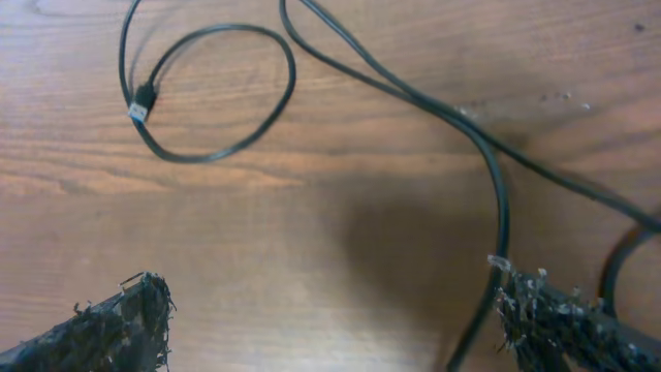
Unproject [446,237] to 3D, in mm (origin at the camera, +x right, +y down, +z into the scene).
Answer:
(68, 30, 192)

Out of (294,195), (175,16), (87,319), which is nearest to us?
(87,319)

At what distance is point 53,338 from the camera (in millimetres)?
60

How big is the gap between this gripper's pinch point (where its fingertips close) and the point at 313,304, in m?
0.104

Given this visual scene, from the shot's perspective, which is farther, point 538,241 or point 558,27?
point 558,27

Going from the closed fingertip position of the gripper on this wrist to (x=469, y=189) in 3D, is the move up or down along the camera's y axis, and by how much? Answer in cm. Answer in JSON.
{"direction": "up", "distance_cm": 3.2}

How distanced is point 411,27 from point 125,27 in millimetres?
282

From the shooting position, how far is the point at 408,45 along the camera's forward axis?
0.251 m

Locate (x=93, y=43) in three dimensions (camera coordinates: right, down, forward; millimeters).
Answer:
(-238, -143, 338)

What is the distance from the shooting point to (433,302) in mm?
180

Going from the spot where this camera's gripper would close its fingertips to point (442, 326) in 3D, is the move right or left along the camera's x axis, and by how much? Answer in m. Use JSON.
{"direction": "right", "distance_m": 0.060}

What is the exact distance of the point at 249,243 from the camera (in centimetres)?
21.6

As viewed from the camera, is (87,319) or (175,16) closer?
(87,319)

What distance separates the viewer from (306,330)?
188mm

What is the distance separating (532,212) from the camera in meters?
0.187

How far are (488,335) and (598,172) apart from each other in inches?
4.40

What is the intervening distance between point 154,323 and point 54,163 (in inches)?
10.88

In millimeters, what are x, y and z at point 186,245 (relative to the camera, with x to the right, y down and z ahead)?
(-95, 41, 226)

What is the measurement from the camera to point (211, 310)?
204 mm

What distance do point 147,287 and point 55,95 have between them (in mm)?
338

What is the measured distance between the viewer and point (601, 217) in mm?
178

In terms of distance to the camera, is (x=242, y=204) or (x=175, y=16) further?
(x=175, y=16)

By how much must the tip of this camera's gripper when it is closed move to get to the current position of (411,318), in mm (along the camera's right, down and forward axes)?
(45, 37, 84)

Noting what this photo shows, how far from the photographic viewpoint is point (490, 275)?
0.179 m

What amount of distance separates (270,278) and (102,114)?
222 millimetres

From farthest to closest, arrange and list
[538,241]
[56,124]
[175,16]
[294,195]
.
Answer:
[175,16], [56,124], [294,195], [538,241]

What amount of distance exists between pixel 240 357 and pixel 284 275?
0.168 ft
